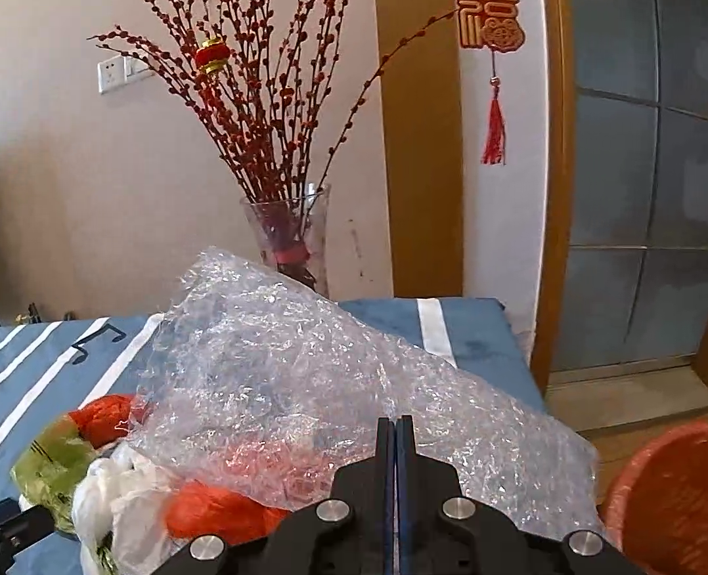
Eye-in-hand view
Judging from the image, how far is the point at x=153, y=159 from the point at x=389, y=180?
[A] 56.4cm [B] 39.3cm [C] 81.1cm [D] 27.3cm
A
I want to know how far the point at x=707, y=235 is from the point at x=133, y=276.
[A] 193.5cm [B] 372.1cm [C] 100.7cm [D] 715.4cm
A
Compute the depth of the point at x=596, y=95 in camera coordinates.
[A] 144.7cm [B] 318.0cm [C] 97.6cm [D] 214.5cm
C
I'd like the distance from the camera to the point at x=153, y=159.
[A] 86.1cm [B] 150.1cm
A
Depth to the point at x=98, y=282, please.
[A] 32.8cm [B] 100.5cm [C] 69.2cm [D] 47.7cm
B
